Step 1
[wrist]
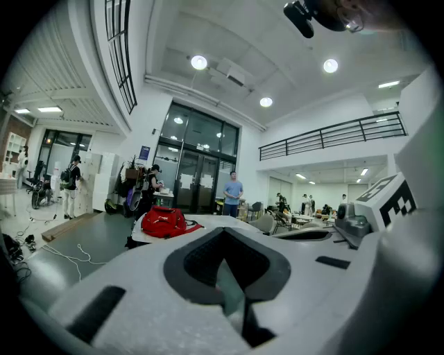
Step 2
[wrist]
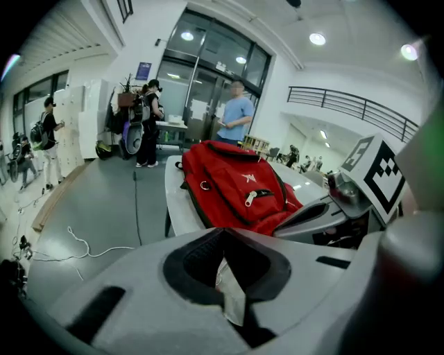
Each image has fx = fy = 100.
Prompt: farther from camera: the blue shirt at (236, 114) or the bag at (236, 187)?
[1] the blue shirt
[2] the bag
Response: 1

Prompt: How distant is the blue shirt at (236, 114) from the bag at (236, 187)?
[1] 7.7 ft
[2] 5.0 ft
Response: 2

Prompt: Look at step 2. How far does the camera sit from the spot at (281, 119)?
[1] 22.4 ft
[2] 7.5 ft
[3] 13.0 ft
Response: 3

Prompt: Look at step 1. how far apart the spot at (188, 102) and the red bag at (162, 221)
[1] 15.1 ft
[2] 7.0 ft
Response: 1

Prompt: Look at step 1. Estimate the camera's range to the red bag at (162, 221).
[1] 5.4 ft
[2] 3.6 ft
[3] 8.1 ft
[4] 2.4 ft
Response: 4

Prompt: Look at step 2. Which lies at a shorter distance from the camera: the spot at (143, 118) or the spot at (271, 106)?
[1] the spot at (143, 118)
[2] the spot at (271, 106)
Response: 1

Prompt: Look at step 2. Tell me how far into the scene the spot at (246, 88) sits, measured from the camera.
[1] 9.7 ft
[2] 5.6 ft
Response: 1

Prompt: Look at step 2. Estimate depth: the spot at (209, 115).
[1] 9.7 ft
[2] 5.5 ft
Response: 1

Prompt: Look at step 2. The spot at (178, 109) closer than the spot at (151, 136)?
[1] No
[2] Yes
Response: 1

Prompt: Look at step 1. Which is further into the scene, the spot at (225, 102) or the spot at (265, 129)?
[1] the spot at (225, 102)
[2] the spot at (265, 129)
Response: 2

